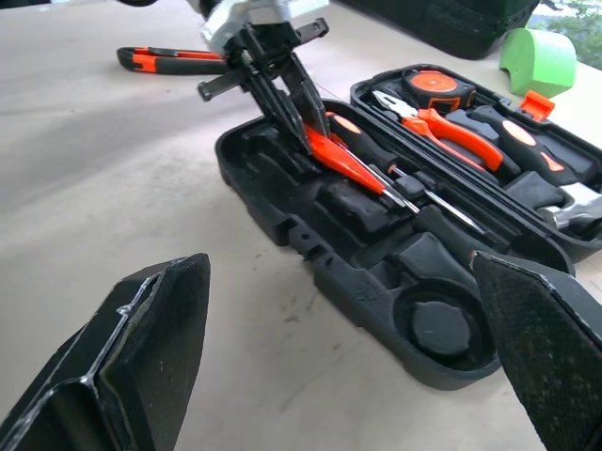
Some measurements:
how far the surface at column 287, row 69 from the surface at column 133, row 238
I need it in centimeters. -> 16.6
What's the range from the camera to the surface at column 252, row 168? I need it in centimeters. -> 28.8
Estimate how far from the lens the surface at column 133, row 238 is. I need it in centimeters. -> 25.2
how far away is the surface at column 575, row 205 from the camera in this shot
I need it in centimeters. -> 28.0
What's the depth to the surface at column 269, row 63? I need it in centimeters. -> 26.1
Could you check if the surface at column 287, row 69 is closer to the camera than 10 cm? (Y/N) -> N
